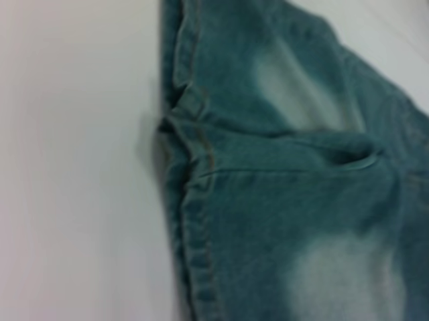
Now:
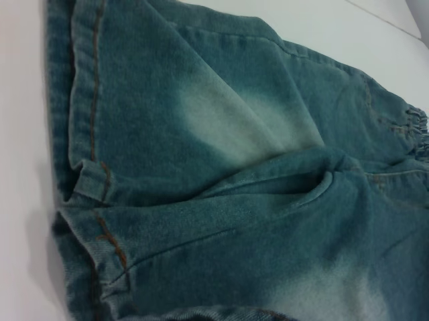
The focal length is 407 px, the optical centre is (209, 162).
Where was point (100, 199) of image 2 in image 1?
[195, 116]
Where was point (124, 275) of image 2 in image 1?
[208, 176]
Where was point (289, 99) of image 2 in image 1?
[341, 91]
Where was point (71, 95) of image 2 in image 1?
[178, 33]
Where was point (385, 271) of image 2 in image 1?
[406, 259]
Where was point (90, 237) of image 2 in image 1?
[191, 138]
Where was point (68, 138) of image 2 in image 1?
[174, 64]
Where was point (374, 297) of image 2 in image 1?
[395, 277]
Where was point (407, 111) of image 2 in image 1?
out of view
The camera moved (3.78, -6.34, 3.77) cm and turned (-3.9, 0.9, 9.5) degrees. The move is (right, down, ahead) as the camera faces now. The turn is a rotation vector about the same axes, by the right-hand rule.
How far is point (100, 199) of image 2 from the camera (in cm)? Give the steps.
Same point in image 1: (195, 116)
Lens distortion: small
Corrected for the turn = (195, 116) rotated by (3.9, -0.9, -9.5) degrees = (179, 91)
Shift in y = 91 − 199 = -108 px
Pixels from centre = 91 − 162 = -71 px
Depth = (focal length × move down − pixels from centre × move ahead) ÷ shift = (407 × (-6.34) − (-71) × 3.77) ÷ (-108) = (-2580.38 − (-267.67)) ÷ (-108) = -2312.71 ÷ (-108) = 21.4 cm
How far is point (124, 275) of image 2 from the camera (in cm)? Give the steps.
Same point in image 1: (208, 176)
Lens distortion: small
Corrected for the turn = (208, 176) rotated by (3.9, -0.9, -9.5) degrees = (202, 149)
Shift in y = 149 − 275 = -126 px
Pixels from centre = 149 − 162 = -13 px
Depth = (focal length × move down − pixels from centre × move ahead) ÷ shift = (407 × (-6.34) − (-13) × 3.77) ÷ (-126) = (-2580.38 − (-49.01)) ÷ (-126) = -2531.37 ÷ (-126) = 20.1 cm
